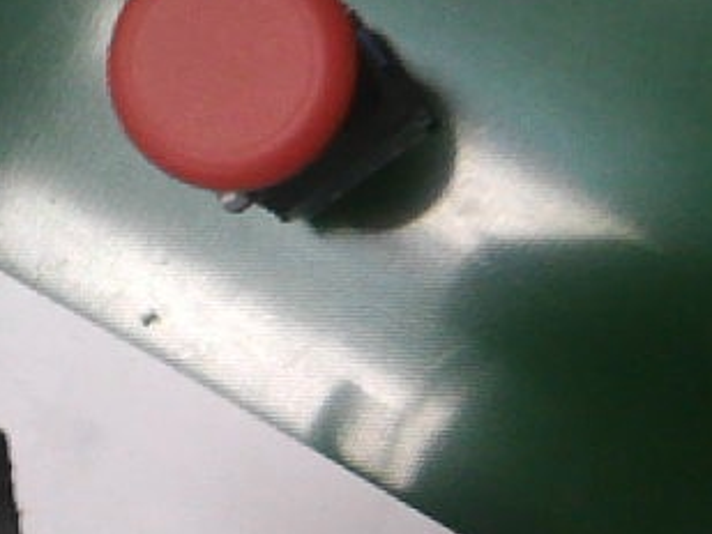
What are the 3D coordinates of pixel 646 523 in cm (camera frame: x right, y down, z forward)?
(5.7, 5.0, 22.5)

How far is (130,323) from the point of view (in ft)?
0.805

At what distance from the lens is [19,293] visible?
0.326 m

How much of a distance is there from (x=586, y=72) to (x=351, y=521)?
14.3cm

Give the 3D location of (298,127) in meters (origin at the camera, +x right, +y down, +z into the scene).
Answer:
(-0.008, -0.018, 0.149)

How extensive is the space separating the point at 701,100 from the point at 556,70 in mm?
29

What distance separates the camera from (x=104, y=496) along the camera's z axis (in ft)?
1.054

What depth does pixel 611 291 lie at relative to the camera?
0.226 m

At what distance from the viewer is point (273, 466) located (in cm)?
31.2

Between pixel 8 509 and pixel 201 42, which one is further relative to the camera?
pixel 201 42

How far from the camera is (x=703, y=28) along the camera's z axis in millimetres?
222

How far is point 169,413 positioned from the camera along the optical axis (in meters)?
0.318

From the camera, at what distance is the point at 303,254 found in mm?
238

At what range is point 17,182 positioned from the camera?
25.0cm

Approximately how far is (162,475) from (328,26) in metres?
0.198

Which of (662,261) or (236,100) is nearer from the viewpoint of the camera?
(236,100)

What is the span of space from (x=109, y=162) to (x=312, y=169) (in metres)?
0.071

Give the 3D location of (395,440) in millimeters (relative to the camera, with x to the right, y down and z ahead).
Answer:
(8, 35, 235)

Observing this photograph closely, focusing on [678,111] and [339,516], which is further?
[339,516]

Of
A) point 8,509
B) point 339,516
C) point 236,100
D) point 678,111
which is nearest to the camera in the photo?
point 8,509

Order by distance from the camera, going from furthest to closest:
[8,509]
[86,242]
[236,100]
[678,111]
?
[86,242] → [678,111] → [236,100] → [8,509]

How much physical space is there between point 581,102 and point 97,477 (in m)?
0.176

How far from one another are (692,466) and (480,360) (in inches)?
1.79
